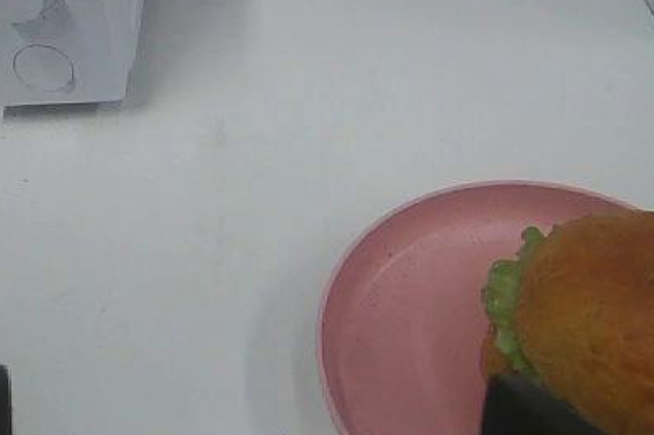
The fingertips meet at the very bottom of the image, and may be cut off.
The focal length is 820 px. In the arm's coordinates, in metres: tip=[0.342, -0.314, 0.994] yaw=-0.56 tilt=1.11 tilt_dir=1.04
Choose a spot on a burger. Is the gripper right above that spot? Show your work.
Burger: pixel (646, 331)
Going straight down, the gripper lands: below the picture
Gap right in the picture ≈ 0.136 m
Gap up in the picture ≈ 0.108 m
Picture right, in the arm's axes = (cos(yaw), sin(yaw)) = (cos(-0.56), sin(-0.56)) = (0.847, -0.531)
Picture up, in the arm's axes = (-sin(yaw), cos(yaw)) = (0.531, 0.847)
Move = gap right × picture right + gap up × picture up = 0.136 × (0.847, -0.531) + 0.108 × (0.531, 0.847) = (0.173, 0.019) m
Target = tip + move = (0.342, -0.314) + (0.173, 0.019) = (0.515, -0.295) m
Distance to move = √(0.173² + 0.019²) = 0.174 m
Lined up (within 0.02 m)? 0.174 ≥ 0.02, so no
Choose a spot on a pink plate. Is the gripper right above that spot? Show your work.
Pink plate: pixel (398, 344)
Going straight down, the gripper lands: below the picture
Gap right in the picture ≈ 0.065 m
Gap up in the picture ≈ 0.165 m
Picture right, in the arm's axes = (cos(yaw), sin(yaw)) = (cos(-0.56), sin(-0.56)) = (0.847, -0.531)
Picture up, in the arm's axes = (-sin(yaw), cos(yaw)) = (0.531, 0.847)
Move = gap right × picture right + gap up × picture up = 0.065 × (0.847, -0.531) + 0.165 × (0.531, 0.847) = (0.143, 0.105) m
Target = tip + move = (0.342, -0.314) + (0.143, 0.105) = (0.485, -0.209) m
Distance to move = √(0.143² + 0.105²) = 0.177 m
Lined up (within 0.02 m)? 0.177 ≥ 0.02, so no
